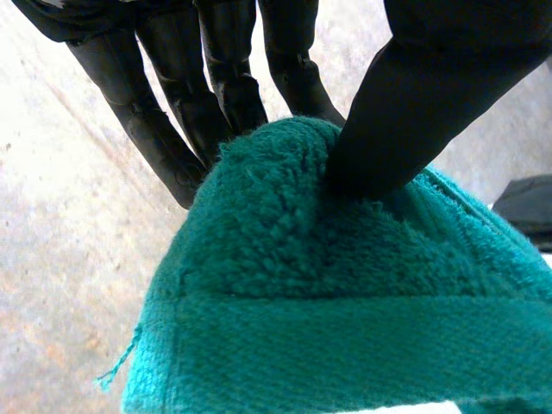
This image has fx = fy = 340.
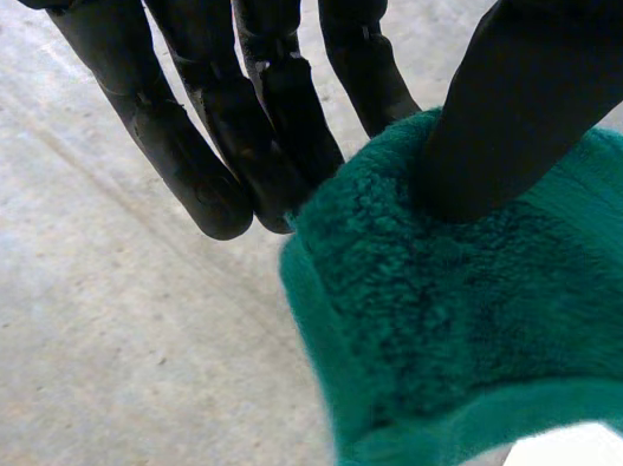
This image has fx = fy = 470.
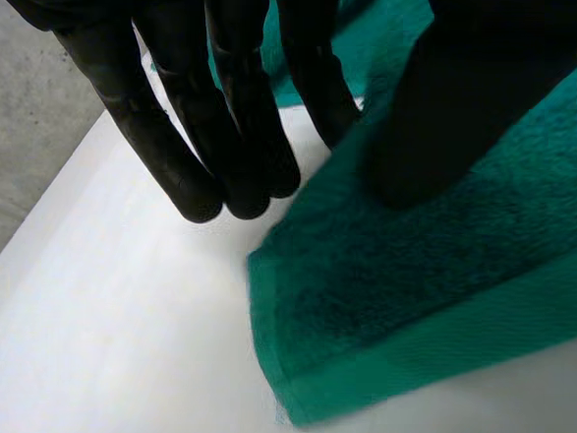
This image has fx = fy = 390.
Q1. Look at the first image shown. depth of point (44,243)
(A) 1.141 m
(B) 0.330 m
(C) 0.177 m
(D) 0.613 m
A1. D

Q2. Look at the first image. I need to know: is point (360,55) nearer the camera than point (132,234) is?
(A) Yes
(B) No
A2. B

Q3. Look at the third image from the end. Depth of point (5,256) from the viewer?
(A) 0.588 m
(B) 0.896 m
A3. A

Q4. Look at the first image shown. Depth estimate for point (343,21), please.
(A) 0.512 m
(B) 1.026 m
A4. B

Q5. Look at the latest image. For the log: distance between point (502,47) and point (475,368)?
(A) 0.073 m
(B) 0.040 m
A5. A

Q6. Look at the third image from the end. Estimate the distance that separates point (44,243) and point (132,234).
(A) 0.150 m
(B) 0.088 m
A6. A

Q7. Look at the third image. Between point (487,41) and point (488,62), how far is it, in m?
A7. 0.004 m

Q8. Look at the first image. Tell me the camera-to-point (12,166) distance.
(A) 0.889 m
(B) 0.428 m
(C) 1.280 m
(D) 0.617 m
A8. D

